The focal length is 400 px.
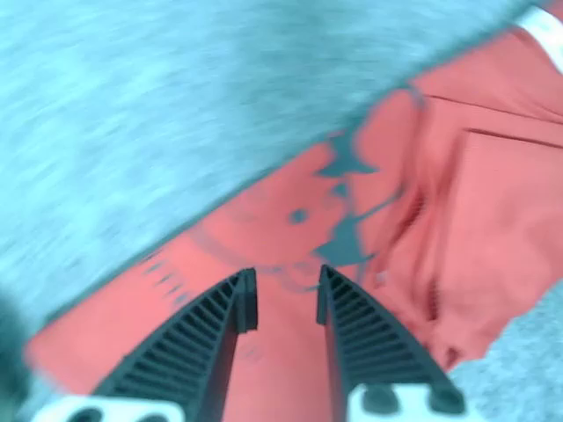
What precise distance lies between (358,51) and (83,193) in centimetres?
14.9

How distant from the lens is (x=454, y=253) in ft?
0.655

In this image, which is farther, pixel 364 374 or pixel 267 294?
pixel 267 294

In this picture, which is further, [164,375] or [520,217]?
[520,217]

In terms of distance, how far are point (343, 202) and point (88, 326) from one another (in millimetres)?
150

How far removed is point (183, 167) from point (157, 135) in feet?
0.062

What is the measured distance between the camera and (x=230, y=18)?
7.08 inches

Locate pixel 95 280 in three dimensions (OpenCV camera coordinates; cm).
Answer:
(-9.5, 3.9, 21.5)

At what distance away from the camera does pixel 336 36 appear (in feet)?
0.594

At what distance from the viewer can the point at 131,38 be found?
18.1cm

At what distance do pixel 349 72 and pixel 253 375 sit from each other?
0.163 meters

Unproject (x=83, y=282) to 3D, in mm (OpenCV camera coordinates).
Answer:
(-102, 40, 216)

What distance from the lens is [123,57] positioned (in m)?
0.184

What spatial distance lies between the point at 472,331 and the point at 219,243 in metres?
0.141

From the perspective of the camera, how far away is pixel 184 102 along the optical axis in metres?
0.187

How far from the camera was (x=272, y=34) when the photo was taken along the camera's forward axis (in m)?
0.182

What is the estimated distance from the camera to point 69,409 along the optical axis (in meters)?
0.073

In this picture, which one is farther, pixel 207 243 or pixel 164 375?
pixel 207 243

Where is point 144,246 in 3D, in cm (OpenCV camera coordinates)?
(-6.6, 2.0, 20.6)

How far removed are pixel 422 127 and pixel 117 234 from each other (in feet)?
0.521

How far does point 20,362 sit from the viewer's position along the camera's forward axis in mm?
227
